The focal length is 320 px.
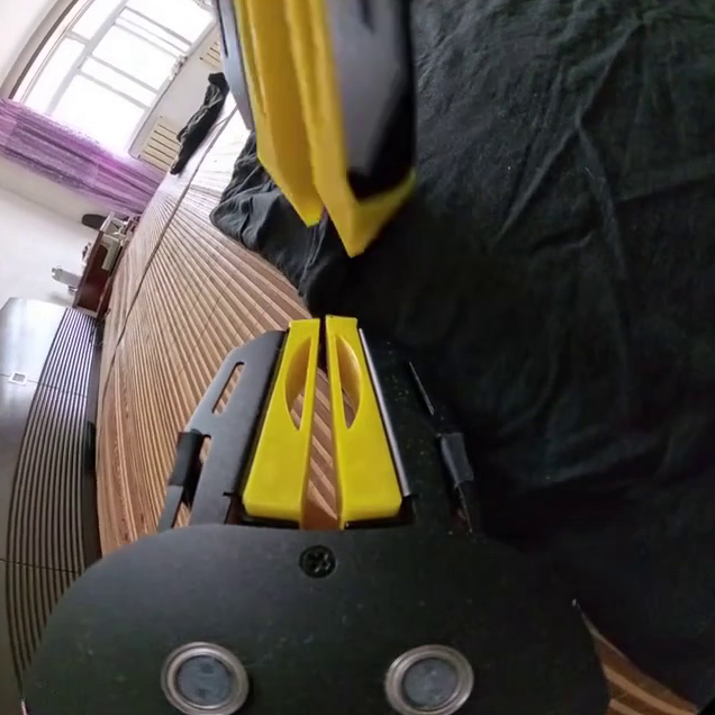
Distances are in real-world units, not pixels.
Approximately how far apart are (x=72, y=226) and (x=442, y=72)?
18.544 ft

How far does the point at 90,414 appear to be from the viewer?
1.264m

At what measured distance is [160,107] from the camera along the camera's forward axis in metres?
3.314

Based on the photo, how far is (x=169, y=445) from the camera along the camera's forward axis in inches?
15.52

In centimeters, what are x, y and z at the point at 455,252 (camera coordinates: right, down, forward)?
(6.5, -6.6, 19.4)

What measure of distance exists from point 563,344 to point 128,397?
0.777 meters

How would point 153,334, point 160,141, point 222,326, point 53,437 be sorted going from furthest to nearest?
1. point 160,141
2. point 53,437
3. point 153,334
4. point 222,326

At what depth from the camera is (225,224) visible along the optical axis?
431 mm

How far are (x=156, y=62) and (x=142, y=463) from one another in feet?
19.340

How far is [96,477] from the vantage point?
102.6cm

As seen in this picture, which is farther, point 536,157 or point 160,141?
point 160,141

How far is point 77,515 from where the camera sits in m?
0.829

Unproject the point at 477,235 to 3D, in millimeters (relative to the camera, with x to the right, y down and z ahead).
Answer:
(78, -75, 185)

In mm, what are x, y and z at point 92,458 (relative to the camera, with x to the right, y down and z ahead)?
(-1173, 499, 1081)

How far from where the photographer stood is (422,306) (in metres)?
0.205

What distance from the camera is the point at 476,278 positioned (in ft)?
0.598

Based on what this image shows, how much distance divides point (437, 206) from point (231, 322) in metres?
0.276

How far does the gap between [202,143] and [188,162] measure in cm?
11.3

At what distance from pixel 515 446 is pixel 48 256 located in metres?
4.397

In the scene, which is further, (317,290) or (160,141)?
(160,141)

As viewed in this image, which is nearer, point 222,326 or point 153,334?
point 222,326

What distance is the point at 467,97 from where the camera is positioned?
0.659ft

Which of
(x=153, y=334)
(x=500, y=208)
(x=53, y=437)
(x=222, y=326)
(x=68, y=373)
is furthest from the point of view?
(x=68, y=373)
